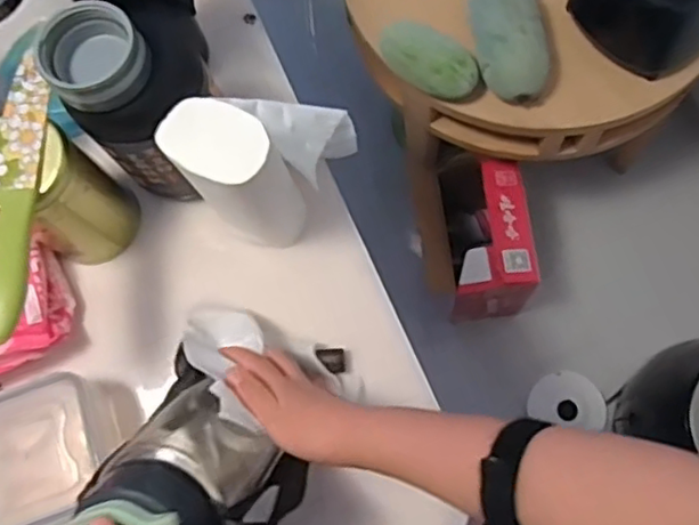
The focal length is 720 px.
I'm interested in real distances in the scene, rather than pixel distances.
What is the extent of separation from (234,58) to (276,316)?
0.269 meters

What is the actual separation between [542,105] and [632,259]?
1.989 ft

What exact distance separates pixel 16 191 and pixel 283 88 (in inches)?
10.85

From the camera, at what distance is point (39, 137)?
21.64 inches

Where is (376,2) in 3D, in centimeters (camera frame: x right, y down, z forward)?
(3.9, -36.5, 99.0)

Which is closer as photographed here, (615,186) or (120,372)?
(120,372)

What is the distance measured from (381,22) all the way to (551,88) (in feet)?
0.853

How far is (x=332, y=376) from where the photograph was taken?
0.615 metres

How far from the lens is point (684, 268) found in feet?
4.714

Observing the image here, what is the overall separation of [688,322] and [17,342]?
1.273 meters

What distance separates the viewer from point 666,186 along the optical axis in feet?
4.617

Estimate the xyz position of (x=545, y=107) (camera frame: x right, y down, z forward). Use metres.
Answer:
(0.280, -0.221, 0.998)

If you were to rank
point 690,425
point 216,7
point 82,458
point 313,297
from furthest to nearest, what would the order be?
point 690,425 > point 216,7 > point 313,297 > point 82,458

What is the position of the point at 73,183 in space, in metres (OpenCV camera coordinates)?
(-0.213, -0.062, 0.567)

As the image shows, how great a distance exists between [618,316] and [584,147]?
0.539 meters

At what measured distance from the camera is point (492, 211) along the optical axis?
111.9 centimetres

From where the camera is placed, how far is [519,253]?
1.090 meters

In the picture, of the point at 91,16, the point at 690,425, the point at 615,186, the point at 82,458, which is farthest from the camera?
the point at 615,186

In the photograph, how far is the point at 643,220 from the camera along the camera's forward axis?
1.428 metres

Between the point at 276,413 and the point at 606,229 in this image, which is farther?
the point at 606,229

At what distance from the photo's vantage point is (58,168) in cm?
54.6

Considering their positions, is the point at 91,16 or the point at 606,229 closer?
the point at 91,16

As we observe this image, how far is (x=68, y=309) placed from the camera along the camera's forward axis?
2.149ft
